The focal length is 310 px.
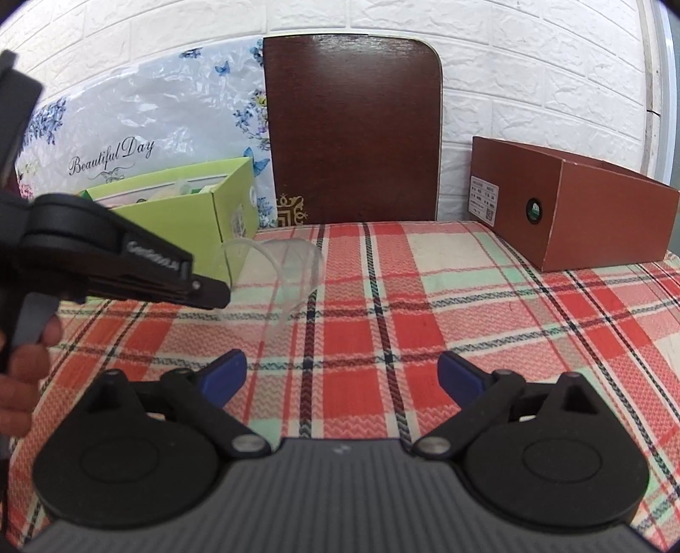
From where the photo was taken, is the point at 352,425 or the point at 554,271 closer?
the point at 352,425

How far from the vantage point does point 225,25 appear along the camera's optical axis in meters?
0.289

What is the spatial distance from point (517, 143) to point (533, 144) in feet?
0.141

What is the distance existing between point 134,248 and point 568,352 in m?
0.263

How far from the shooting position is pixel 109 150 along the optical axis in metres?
0.326

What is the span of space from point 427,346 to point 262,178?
0.281 metres

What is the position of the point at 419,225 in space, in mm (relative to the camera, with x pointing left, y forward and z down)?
(-94, 367, -60)

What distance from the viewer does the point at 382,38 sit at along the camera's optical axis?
29.7 cm

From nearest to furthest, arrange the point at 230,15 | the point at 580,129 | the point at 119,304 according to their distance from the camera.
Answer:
the point at 119,304 → the point at 230,15 → the point at 580,129

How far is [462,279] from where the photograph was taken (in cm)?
26.3

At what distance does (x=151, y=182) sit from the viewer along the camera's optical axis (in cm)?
34.3

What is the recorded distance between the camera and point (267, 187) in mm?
374

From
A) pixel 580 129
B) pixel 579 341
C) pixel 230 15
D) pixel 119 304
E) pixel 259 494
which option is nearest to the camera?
pixel 259 494

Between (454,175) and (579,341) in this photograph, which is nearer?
(579,341)

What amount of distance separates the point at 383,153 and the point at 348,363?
0.880ft

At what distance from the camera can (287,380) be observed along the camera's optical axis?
7.17 inches

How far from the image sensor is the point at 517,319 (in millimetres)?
214

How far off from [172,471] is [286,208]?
369 millimetres

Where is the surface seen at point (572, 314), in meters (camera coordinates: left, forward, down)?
(-0.195, 0.213, 0.033)

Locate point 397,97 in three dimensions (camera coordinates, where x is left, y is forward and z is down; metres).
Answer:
(-0.068, 0.331, -0.212)

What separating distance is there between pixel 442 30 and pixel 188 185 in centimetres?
38.3

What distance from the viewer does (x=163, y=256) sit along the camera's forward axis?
11.7 cm
